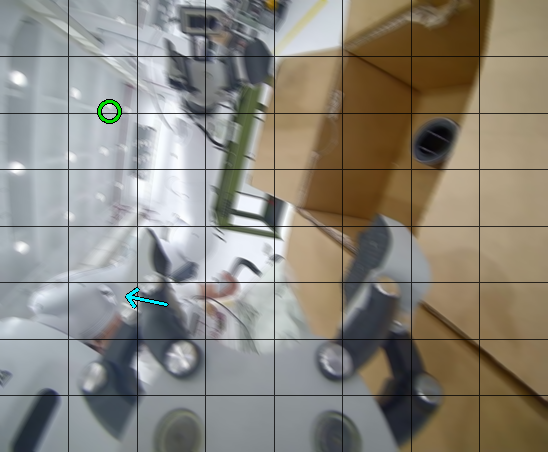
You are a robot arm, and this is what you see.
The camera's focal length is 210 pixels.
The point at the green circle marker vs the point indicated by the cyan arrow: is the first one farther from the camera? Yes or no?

Yes

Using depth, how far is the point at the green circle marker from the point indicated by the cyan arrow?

Approx. 292.3 in

